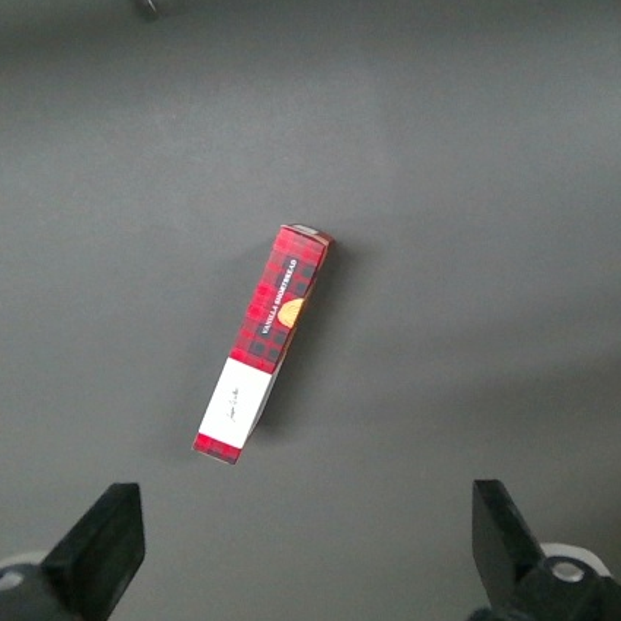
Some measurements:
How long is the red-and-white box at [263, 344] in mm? Approximately 221 mm
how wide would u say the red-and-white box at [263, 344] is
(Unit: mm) Approximately 44 mm
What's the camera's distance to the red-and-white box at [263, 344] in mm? Approximately 484 mm
